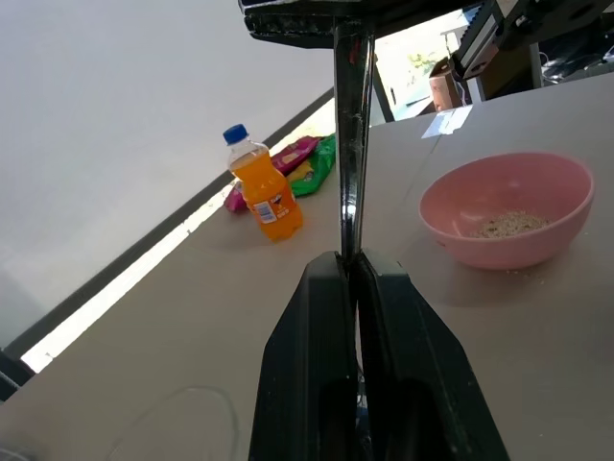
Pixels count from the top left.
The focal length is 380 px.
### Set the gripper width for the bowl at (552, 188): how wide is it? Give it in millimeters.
131

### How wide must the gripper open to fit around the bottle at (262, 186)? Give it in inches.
2.3

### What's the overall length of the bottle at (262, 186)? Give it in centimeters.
16.4

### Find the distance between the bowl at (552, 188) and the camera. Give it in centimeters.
32.2

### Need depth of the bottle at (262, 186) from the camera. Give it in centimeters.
49.5

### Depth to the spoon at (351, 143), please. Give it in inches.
3.6

